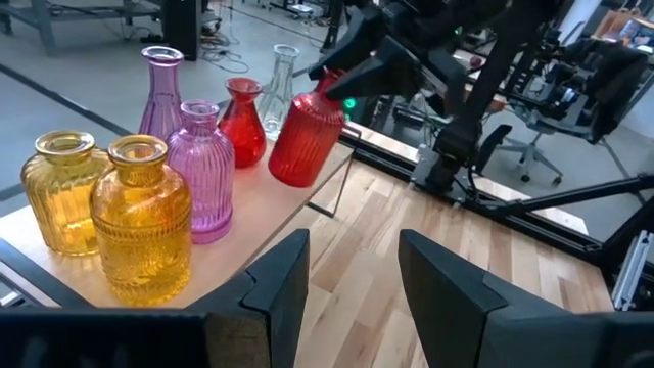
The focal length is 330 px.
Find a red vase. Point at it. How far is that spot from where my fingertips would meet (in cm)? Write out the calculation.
Where the fingertips would meet: at (359, 244), depth: about 11.0 cm
Red vase: at (241, 127), depth: about 40.6 cm
Ahead = object depth - fingertip depth = 40.6 - 11.0 = 29.6 cm
Right of the fingertips: about -11.7 cm
Down from the fingertips: about -9.2 cm
Straight-line distance = sqrt(ahead^2 + right^2 + down^2) = sqrt(29.6^2 + (-11.7)^2 + (-9.2)^2) = 33.1 cm
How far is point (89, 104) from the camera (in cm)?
226.3
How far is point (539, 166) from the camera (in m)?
3.153
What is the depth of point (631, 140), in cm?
417.4
